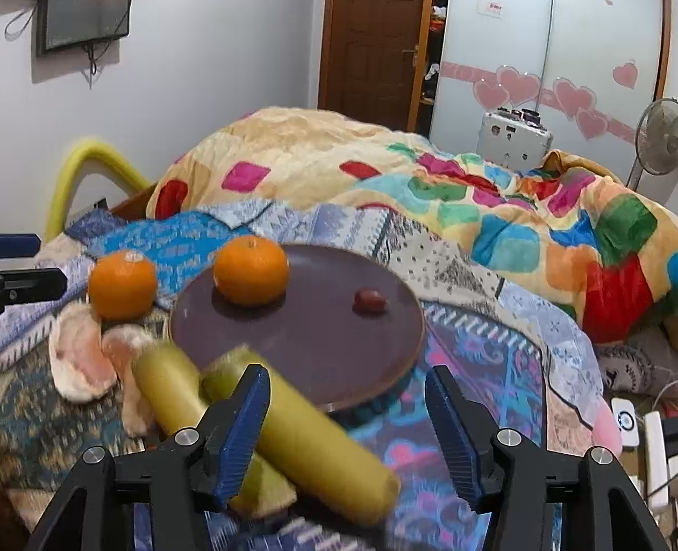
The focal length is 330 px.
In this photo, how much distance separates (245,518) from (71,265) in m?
0.359

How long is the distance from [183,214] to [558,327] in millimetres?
618

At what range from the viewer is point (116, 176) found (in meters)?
1.159

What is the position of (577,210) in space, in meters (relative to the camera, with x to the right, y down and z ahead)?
(0.542, -0.155, 0.606)

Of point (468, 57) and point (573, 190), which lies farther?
point (468, 57)

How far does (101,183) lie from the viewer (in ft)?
3.600

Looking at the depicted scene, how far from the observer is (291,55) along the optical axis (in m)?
2.126

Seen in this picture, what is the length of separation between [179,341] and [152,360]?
0.188ft

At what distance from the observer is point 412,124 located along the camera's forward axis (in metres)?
1.849

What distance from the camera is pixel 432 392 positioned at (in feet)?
0.345

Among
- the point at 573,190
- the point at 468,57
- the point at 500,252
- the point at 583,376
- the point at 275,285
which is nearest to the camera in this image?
the point at 275,285

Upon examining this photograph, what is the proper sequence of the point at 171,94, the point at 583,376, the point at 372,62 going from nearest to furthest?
the point at 583,376
the point at 171,94
the point at 372,62

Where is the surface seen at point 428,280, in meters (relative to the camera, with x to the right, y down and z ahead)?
(0.111, 0.006, 0.403)

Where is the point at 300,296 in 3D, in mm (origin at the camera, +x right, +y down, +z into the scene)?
(-33, 18, 283)

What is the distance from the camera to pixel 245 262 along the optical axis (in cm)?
24.8

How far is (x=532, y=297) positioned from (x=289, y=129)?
0.657 metres

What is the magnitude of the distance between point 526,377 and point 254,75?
7.364ft

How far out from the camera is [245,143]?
2.337 ft

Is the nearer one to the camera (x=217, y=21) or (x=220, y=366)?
(x=220, y=366)

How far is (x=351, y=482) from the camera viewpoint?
5.07 inches

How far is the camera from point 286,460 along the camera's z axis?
13.3 centimetres

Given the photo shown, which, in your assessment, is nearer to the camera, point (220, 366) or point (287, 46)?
point (220, 366)

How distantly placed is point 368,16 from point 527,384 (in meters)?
2.814
